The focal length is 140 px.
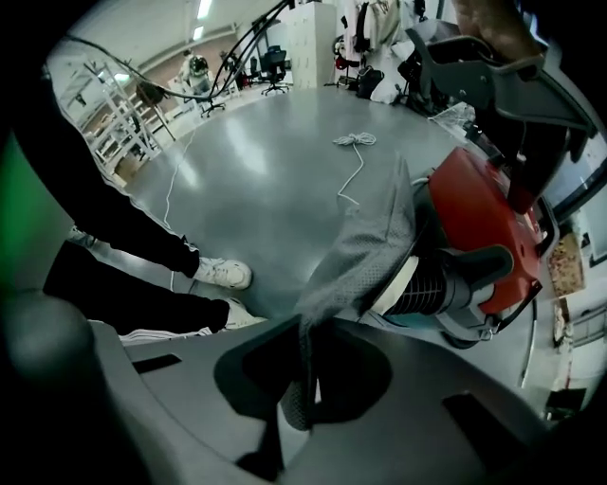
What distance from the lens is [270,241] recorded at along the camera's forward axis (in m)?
0.63

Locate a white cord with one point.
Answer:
(353, 142)

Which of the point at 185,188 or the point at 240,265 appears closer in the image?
the point at 240,265

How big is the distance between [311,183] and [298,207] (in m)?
0.16

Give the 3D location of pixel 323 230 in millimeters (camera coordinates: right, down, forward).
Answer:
(75, -63, 625)

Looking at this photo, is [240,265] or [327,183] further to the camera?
[327,183]

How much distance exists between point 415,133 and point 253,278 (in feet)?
5.08

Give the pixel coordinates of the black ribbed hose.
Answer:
[441, 289]

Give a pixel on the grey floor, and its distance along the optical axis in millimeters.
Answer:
(256, 170), 764 millimeters

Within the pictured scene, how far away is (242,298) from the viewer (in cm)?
57.5

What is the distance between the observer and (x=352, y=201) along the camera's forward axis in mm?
652

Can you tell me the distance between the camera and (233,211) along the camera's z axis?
0.69 m

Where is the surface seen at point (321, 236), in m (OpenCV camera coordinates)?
(0.062, -0.038, 0.619)

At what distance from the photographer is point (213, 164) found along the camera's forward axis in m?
0.84

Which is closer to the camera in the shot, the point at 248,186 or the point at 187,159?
the point at 248,186

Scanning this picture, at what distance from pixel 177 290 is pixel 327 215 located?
874 mm

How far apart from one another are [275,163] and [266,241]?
481 mm

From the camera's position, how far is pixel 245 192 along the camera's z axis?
28.46 inches

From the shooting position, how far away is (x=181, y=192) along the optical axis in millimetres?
806

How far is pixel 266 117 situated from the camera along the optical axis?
3.173 ft
